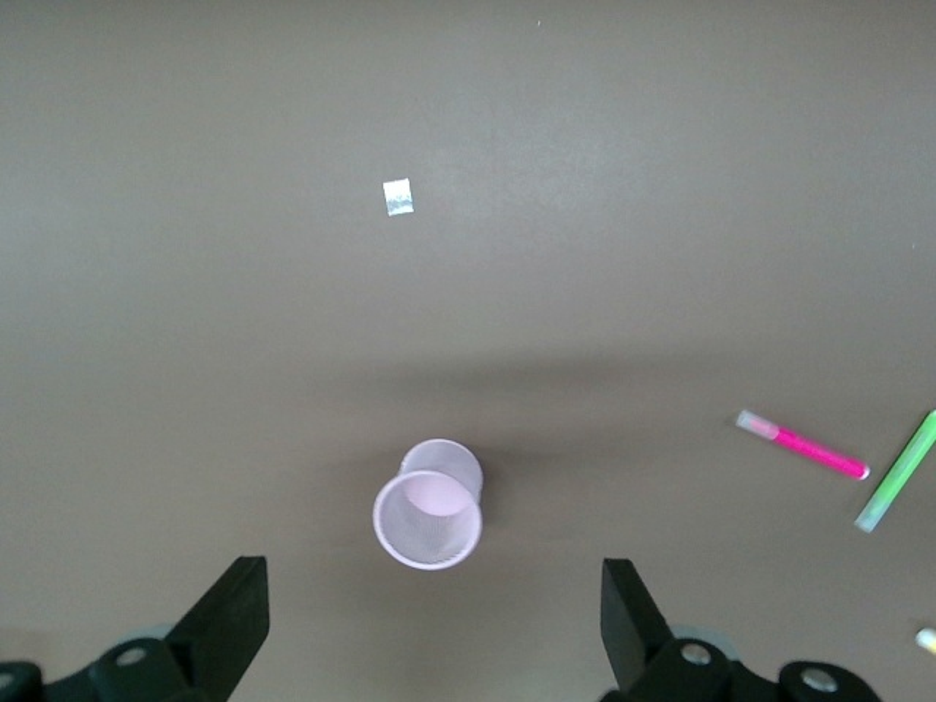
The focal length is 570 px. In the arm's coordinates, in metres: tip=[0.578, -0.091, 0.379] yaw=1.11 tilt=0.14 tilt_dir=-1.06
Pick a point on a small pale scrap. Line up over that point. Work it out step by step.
Small pale scrap: at (398, 193)
Spot straight below the gripper: (493, 341)
Gap right in the picture ~ -0.086 m
Gap up in the picture ~ 0.139 m
Picture right, in the arm's axes = (cos(yaw), sin(yaw)) = (cos(1.11), sin(1.11)) = (0.445, 0.896)
Picture up, in the arm's axes = (-sin(yaw), cos(yaw)) = (-0.896, 0.445)
Move = gap right * picture right + gap up * picture up = -0.086 * (0.445, 0.896) + 0.139 * (-0.896, 0.445) = (-0.163, -0.015) m
Goal = tip + move = (0.578, -0.091) + (-0.163, -0.015) = (0.415, -0.106) m
Length of the move = sqrt((-0.163)**2 + (-0.015)**2) = 0.164 m
Lined up to begin with (within 0.02 m)? 0.164 >= 0.02, so no
